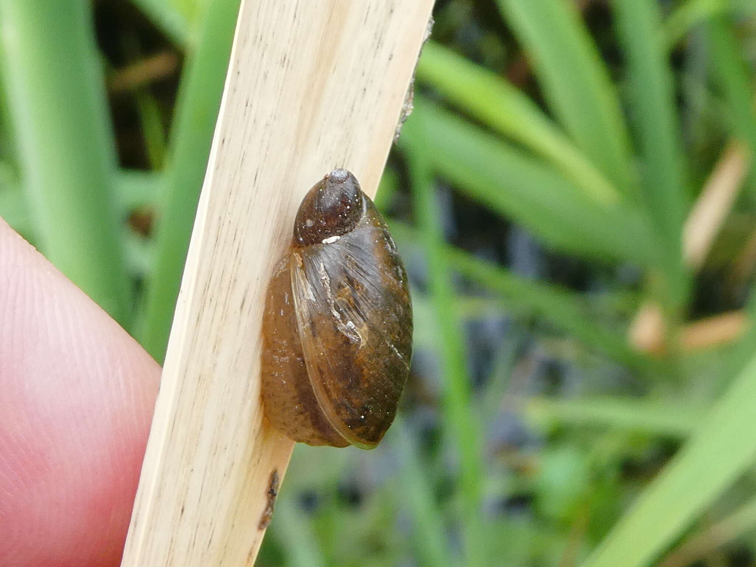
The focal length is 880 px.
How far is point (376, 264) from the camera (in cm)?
4.1
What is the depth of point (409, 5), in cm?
3.7
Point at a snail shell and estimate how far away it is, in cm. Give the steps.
Position in the image: (337, 321)
Edges: (330, 444), (344, 169)
Size in the image = sqrt((344 - 330)**2 + (444 - 169)**2) = 275 px
Real size ~ 1.2 cm
Depth = focal length * real size / size in the image = 880 * 1.2 / 275 = 3.8 cm
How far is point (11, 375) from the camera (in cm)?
4.5
